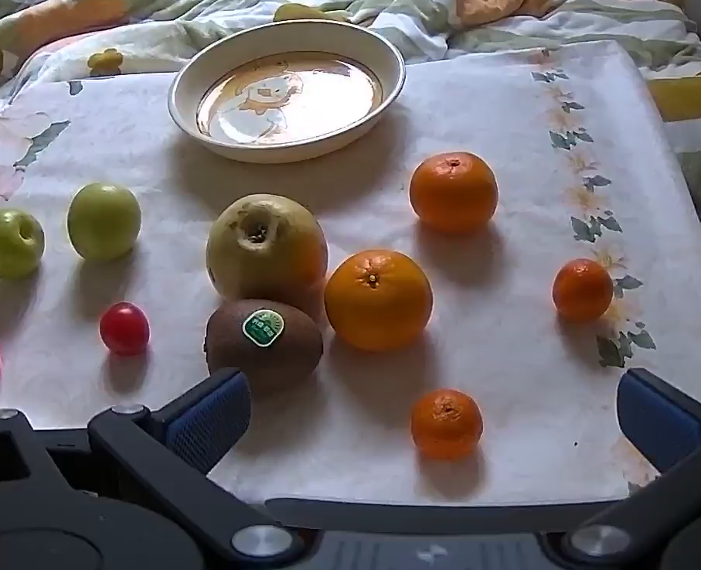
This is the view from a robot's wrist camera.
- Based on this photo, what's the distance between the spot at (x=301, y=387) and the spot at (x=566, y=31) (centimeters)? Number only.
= 82.6
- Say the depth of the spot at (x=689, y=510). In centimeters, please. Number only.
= 5.9
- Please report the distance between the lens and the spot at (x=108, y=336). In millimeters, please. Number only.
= 315
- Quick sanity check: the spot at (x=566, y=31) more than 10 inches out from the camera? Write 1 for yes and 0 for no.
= 1
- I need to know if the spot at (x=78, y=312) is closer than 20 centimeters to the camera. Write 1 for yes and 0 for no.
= 0
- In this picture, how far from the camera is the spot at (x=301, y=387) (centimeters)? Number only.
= 30.8
